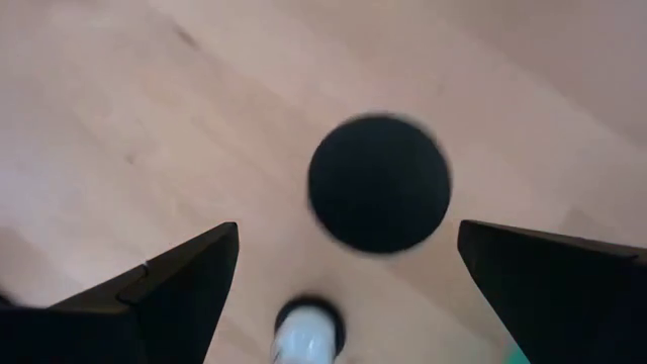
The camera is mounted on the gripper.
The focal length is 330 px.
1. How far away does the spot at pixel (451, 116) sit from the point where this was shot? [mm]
Depth: 195mm.
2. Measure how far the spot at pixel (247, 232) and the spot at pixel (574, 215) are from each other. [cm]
The distance is about 20.0cm.
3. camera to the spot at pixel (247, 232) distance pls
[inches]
8.5in.
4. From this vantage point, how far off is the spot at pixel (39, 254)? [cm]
Close to 23.8cm.
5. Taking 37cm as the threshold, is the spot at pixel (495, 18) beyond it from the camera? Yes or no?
No
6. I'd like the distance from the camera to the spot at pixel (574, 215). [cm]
Close to 19.1cm.
